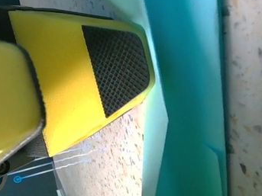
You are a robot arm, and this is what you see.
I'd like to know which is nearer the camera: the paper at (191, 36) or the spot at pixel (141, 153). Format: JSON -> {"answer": "paper at (191, 36)"}
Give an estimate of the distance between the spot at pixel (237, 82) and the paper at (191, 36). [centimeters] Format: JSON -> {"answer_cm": 1.7}
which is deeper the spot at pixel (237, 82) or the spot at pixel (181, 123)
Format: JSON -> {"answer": "spot at pixel (181, 123)"}
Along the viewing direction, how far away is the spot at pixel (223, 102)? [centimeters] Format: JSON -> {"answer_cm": 7.0}
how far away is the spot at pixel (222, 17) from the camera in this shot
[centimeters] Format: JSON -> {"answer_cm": 6.5}
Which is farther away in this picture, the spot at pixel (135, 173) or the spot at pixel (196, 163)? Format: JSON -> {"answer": "spot at pixel (135, 173)"}
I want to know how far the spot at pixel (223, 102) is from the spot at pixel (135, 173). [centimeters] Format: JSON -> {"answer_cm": 8.4}
